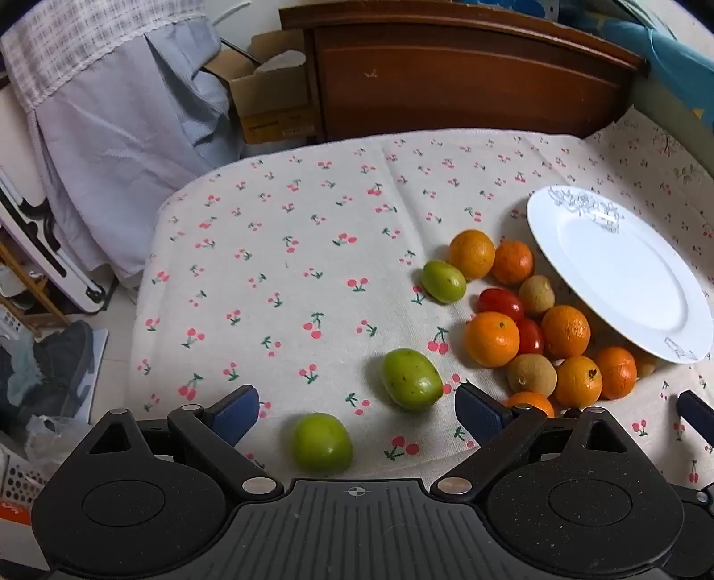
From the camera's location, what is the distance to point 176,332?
0.691 ft

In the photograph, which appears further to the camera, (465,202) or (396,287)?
(465,202)

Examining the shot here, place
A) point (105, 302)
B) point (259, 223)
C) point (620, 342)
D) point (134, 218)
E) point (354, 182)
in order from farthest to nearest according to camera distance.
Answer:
point (105, 302) > point (134, 218) > point (354, 182) > point (259, 223) > point (620, 342)

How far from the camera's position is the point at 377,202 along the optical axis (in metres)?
0.278

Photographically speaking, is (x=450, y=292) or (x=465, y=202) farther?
(x=465, y=202)

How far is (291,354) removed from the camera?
20.0 cm

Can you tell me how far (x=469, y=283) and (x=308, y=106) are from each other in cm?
43.5

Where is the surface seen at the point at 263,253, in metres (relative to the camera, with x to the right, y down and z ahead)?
(-0.073, -0.043, 0.251)

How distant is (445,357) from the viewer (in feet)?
0.626

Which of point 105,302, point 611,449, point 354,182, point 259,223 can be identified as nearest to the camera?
point 611,449

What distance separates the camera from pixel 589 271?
0.705ft

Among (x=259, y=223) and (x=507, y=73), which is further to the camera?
(x=507, y=73)

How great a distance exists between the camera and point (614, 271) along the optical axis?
219mm

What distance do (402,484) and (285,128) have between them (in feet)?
1.895

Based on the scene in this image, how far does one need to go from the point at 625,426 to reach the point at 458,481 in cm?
17.6

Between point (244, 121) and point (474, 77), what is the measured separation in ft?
1.235

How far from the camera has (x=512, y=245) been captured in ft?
0.697

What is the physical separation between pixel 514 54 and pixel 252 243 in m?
0.380

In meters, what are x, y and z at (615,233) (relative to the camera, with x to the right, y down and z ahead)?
(0.250, -0.073, 0.246)

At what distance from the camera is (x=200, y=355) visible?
19.9 cm

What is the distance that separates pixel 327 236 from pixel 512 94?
0.325 m

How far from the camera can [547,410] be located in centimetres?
14.2

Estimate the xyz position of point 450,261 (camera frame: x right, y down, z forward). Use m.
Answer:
(0.062, -0.032, 0.217)
